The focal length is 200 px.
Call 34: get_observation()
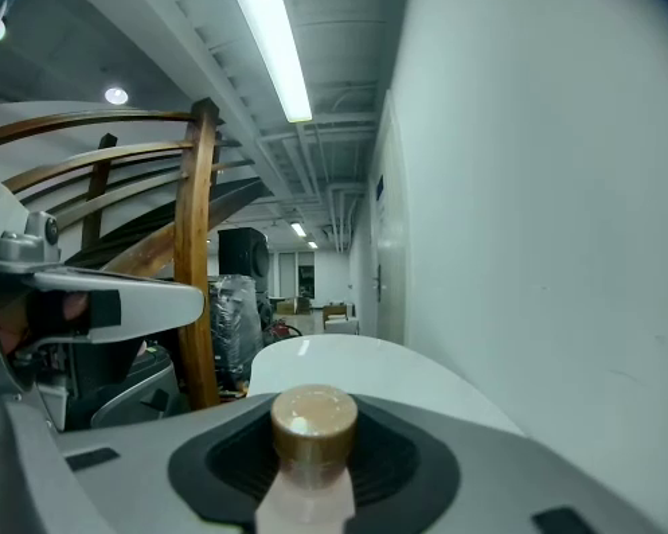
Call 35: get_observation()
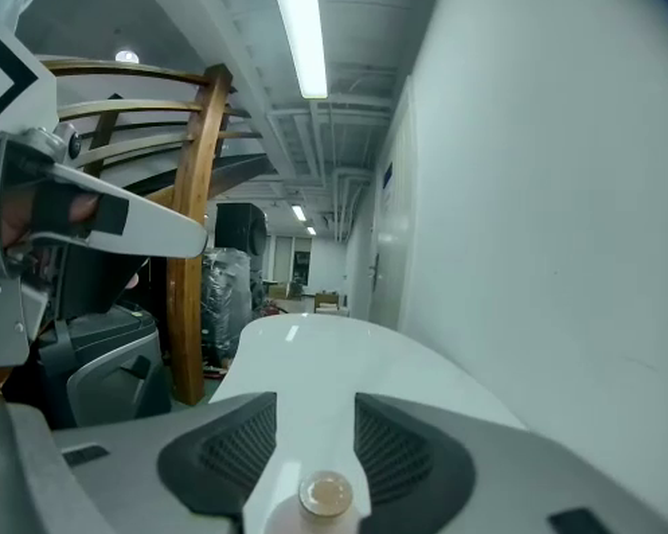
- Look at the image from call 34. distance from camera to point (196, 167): 99.4 cm
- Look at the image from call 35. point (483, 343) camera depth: 38.4 cm
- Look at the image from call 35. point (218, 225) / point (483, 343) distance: 255.2 cm
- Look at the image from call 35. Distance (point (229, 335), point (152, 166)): 217.4 cm
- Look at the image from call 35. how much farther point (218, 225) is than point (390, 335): 149.8 cm
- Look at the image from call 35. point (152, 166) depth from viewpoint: 173.7 cm
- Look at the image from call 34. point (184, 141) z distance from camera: 91.8 cm
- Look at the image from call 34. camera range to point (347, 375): 51.1 cm
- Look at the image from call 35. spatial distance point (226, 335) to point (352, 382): 136.0 cm
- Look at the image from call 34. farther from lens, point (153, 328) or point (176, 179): Point (176, 179)
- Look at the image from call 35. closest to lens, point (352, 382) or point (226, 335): Point (352, 382)
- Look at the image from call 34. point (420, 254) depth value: 81.5 cm
